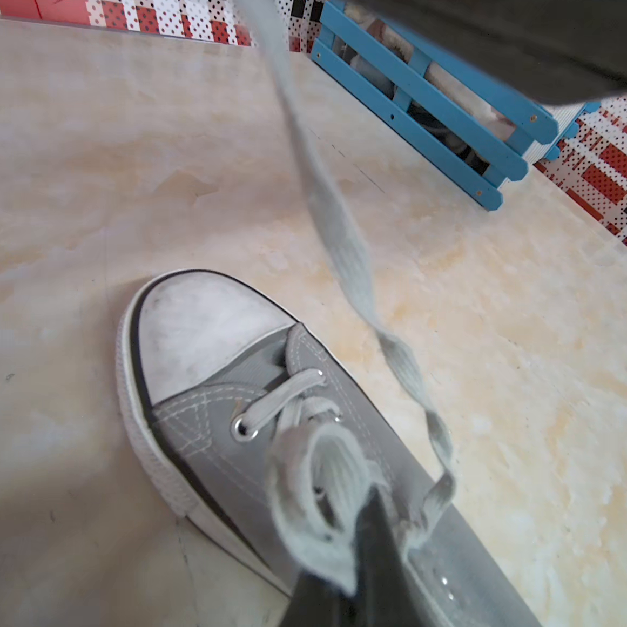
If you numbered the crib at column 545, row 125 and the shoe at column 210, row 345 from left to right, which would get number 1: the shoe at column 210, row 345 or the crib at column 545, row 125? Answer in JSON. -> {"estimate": "the shoe"}
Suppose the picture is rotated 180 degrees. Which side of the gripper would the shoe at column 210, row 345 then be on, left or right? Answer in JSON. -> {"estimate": "right"}
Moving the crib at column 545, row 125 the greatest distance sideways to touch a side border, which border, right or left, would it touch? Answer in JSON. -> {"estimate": "left"}
